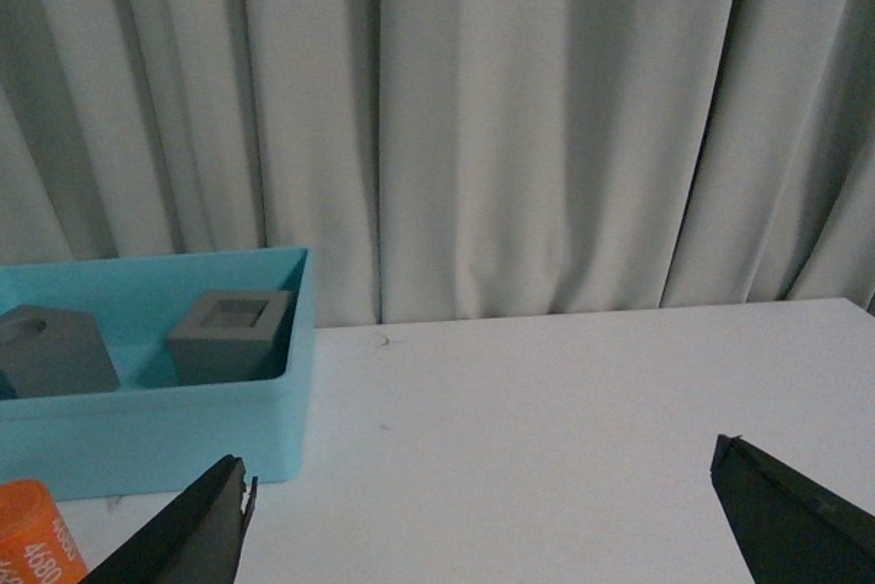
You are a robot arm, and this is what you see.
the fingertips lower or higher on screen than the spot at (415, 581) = higher
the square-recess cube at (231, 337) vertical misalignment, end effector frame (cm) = down 18
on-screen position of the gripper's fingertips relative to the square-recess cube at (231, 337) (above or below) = below
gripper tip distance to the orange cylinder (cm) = 33
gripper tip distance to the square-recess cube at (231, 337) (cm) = 41
